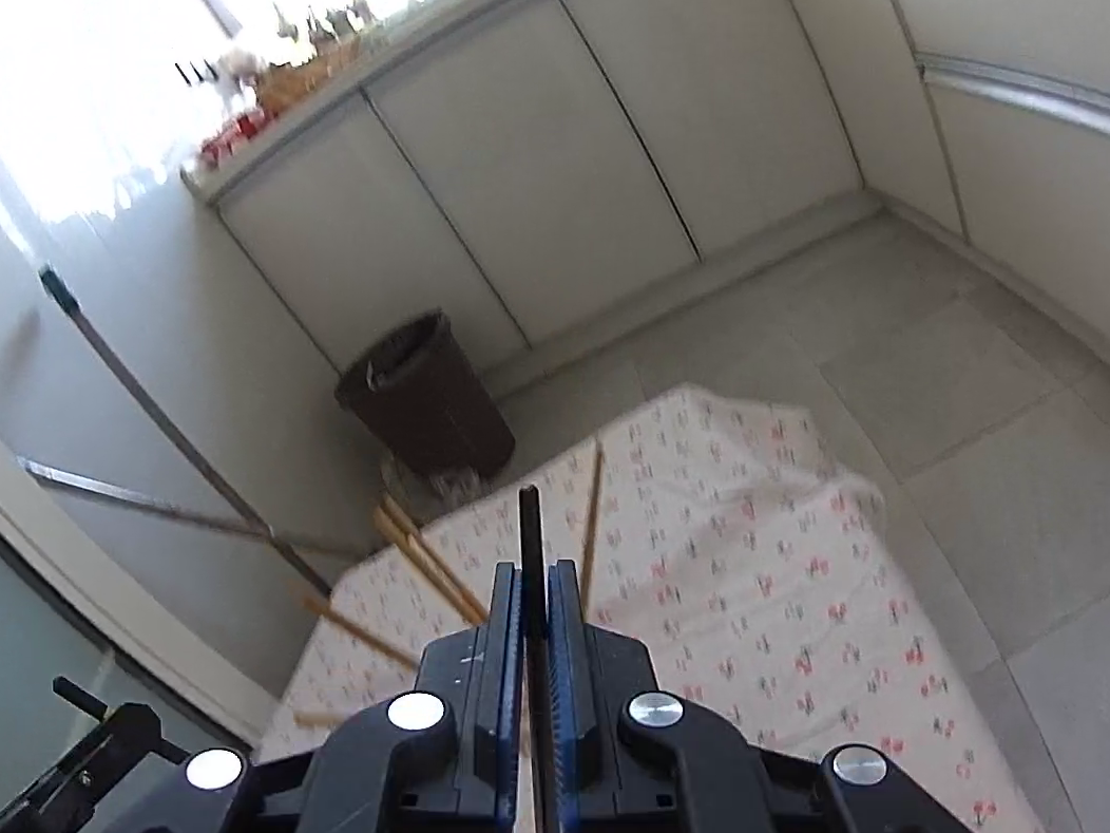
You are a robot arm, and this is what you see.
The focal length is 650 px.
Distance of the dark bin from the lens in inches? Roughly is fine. 44 inches
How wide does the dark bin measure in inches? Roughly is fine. 8 inches
